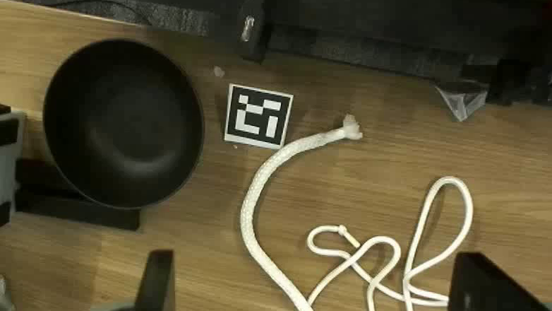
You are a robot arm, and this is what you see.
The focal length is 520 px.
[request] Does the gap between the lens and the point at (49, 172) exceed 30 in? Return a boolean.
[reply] False
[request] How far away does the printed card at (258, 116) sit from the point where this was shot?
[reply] 21.7 in.
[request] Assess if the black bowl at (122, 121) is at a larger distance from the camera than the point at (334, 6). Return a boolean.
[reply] True
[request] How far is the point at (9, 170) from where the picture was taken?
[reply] 22.8 in.
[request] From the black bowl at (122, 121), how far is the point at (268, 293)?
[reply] 10.5 in.
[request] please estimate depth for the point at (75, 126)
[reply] 21.7 in.
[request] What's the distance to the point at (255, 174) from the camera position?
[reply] 22.7 in.
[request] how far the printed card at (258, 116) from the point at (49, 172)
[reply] 10.3 in.
